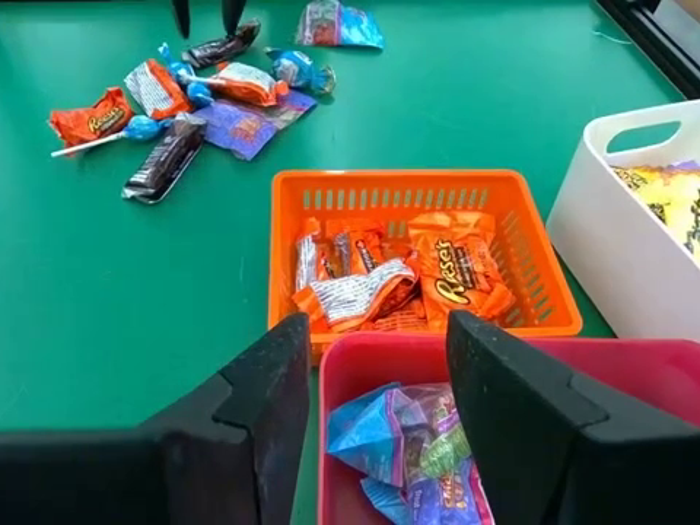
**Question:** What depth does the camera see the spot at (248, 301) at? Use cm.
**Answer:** 29.4 cm

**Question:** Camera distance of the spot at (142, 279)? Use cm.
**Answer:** 29.7 cm

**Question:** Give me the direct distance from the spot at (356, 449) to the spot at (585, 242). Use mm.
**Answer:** 197 mm

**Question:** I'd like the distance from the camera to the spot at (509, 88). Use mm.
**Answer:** 448 mm

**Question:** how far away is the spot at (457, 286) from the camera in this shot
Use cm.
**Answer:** 26.9 cm

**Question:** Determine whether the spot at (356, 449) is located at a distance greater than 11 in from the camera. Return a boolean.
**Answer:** false

